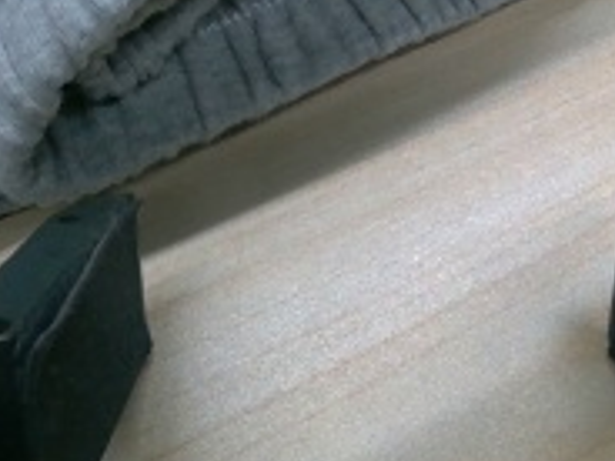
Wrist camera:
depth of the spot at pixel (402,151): 12.3cm
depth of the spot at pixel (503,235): 11.6cm
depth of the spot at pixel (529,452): 10.0cm
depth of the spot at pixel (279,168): 12.2cm
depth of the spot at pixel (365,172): 12.1cm
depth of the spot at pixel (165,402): 10.4cm
